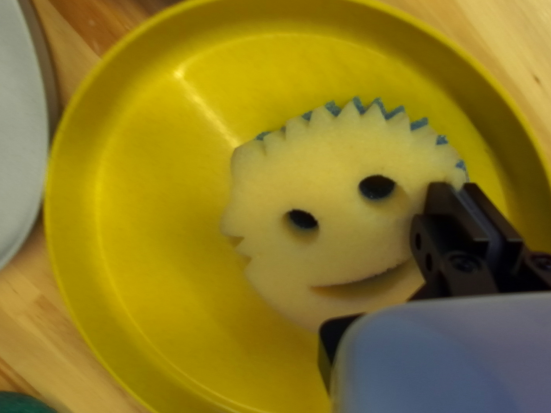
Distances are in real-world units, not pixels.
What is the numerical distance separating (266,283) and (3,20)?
0.18m

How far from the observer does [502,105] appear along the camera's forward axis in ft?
0.53

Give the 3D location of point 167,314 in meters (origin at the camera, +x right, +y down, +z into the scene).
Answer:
(-0.065, 0.065, 0.247)

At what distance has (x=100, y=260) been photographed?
0.24 metres

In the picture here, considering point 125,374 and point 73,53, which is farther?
point 125,374

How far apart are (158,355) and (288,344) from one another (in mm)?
84

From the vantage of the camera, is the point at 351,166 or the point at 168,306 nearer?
the point at 351,166

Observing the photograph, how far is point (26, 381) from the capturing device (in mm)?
294

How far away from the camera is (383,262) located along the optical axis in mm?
166

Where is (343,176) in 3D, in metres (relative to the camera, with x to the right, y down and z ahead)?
(0.026, -0.011, 0.156)

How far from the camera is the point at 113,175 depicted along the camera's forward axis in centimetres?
22.4

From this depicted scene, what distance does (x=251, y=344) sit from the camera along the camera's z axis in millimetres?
242

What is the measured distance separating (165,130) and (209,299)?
0.324 feet

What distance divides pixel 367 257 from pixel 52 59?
18.7cm

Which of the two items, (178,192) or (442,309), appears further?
(178,192)

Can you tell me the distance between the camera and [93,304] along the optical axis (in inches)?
9.45

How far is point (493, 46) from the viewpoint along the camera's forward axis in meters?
0.17

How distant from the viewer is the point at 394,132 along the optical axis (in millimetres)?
146

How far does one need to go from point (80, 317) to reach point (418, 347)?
0.709ft

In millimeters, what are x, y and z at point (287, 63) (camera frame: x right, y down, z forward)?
(6, -65, 188)

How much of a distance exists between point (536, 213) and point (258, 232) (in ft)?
0.40

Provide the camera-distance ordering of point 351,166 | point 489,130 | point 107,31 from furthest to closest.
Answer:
point 107,31
point 489,130
point 351,166

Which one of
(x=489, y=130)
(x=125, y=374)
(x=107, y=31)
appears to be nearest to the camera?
(x=489, y=130)
